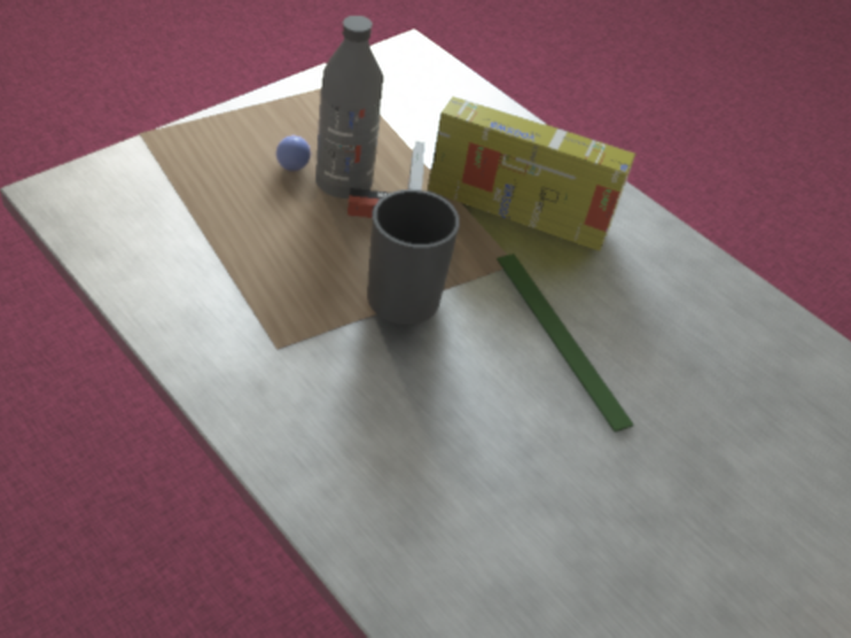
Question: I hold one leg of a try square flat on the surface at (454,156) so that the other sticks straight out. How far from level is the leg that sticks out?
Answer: 0°

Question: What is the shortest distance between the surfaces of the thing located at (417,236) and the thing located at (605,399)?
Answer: 8 cm

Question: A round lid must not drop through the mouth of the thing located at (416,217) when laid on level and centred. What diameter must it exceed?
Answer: 8 cm

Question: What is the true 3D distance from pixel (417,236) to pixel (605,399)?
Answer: 25 cm

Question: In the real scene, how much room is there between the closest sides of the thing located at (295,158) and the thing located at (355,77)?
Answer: 1 cm

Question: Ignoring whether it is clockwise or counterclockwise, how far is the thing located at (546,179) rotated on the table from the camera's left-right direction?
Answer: 22°

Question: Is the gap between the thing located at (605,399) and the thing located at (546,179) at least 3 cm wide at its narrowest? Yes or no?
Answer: yes

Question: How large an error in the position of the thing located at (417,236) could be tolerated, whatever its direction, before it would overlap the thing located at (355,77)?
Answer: 9 cm

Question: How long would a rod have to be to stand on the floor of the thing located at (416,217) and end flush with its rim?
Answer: 11 cm

